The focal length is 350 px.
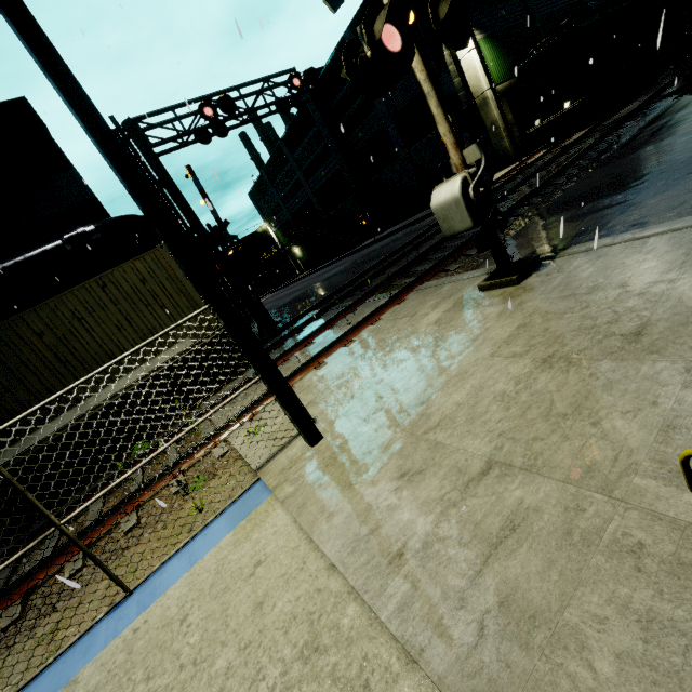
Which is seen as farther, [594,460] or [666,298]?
[666,298]

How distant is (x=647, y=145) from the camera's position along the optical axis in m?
9.44

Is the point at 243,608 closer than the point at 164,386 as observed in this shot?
Yes

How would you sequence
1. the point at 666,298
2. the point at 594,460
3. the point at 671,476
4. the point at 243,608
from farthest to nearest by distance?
the point at 666,298 > the point at 243,608 > the point at 594,460 > the point at 671,476

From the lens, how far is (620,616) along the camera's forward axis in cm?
143

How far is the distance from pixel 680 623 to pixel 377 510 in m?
1.70

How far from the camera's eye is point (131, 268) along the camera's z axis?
8.98 meters

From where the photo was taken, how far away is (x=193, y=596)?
3080 mm

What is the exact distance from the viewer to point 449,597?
6.05ft

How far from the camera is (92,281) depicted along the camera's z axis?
8594 mm

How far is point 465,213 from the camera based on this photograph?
4.65 metres

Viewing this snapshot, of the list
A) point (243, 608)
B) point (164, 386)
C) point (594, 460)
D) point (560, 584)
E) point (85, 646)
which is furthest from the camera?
point (164, 386)

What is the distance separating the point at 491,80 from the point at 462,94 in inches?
73.2

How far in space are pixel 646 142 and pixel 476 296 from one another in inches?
364

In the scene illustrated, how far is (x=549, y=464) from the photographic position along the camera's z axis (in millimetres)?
2217

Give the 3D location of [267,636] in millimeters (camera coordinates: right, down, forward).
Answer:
(-530, 1962, 2338)

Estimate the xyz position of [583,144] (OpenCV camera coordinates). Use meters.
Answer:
(10.14, -8.62, 14.79)

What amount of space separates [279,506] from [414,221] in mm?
27320

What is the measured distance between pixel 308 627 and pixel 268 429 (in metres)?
3.24

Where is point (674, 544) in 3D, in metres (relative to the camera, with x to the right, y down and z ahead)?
(1.46, 0.88, 1.54)

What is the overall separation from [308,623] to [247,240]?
77.5 metres

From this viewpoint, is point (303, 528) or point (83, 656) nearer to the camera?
point (303, 528)

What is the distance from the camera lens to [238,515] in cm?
384
